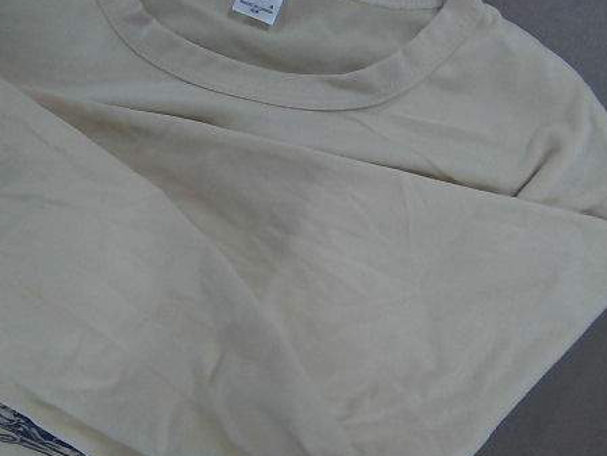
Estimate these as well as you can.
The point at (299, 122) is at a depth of 31 centimeters.
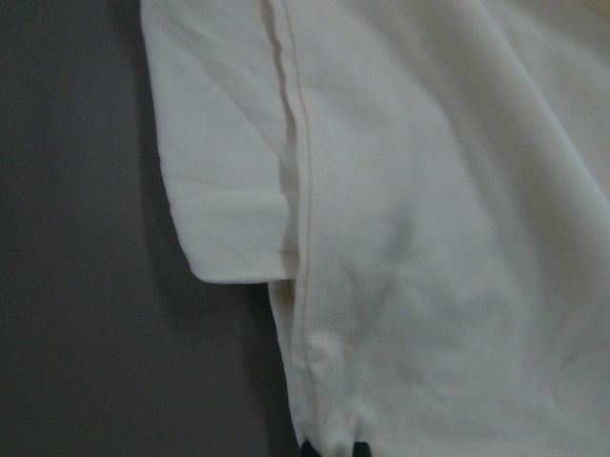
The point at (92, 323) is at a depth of 15 centimeters.
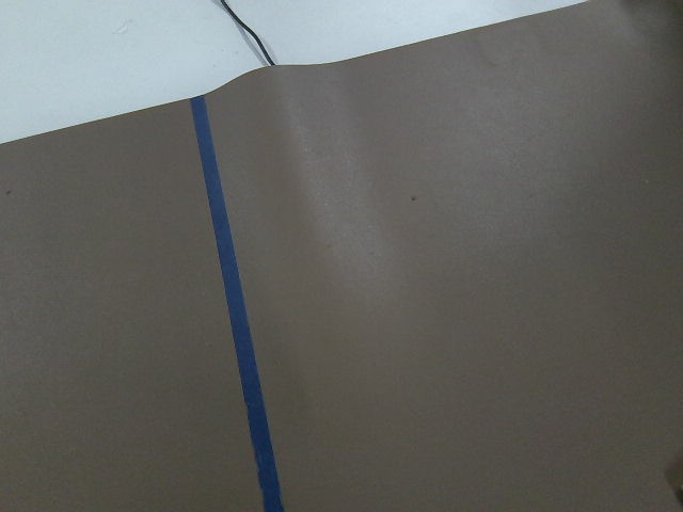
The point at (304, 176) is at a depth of 32 centimeters.
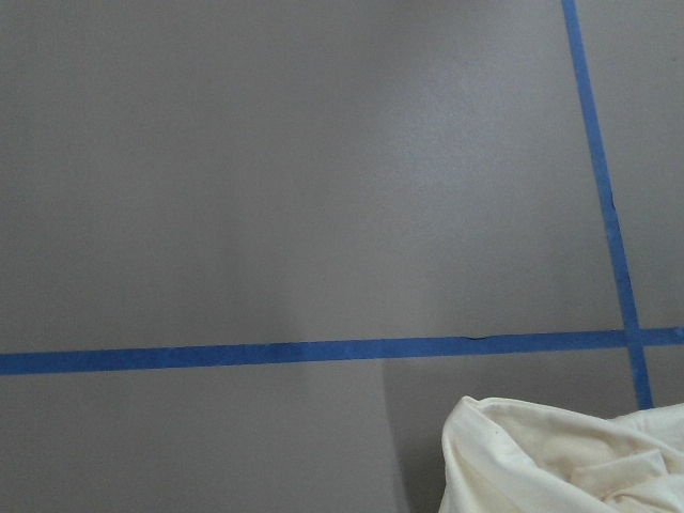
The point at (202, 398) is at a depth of 24 centimeters.
